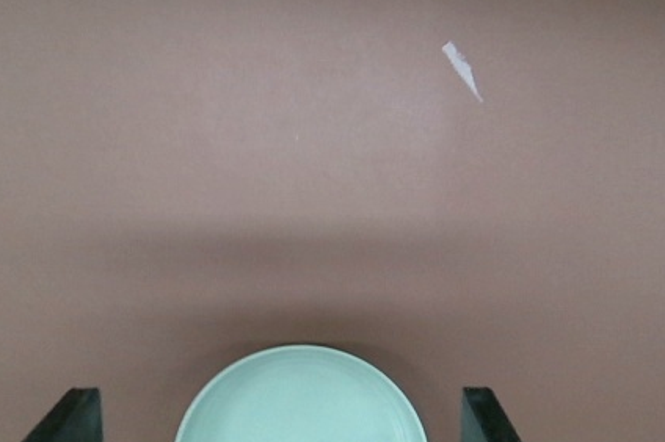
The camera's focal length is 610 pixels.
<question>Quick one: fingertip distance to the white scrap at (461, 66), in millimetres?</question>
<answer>About 372 millimetres</answer>
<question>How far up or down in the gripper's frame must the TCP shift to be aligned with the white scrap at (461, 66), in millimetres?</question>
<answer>Up: 117 millimetres</answer>
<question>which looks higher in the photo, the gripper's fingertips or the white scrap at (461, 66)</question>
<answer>The white scrap at (461, 66)</answer>
